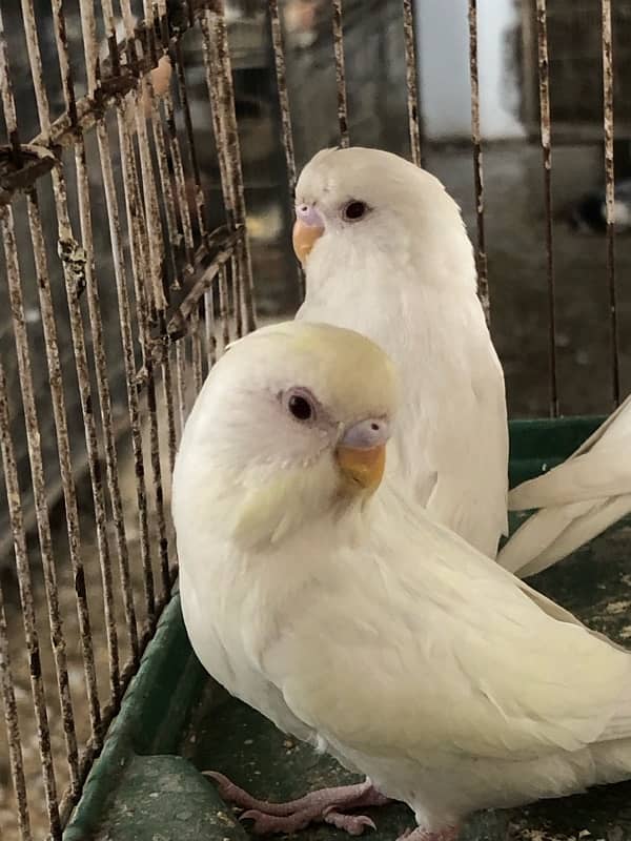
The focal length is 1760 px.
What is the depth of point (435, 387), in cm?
48.2
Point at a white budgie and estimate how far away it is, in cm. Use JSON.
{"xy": [416, 321], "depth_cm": 48.8}
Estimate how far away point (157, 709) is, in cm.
46.9
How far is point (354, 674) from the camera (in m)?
0.40
